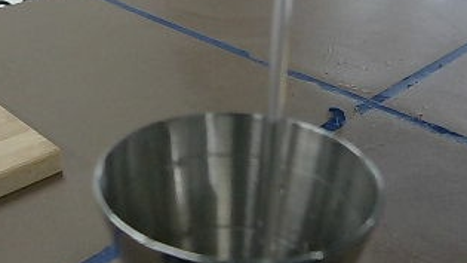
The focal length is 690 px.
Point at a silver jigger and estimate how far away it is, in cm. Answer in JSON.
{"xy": [240, 214], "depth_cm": 20.6}
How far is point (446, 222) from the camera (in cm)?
41.5
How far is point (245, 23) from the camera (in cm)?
72.4
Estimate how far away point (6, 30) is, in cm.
69.9
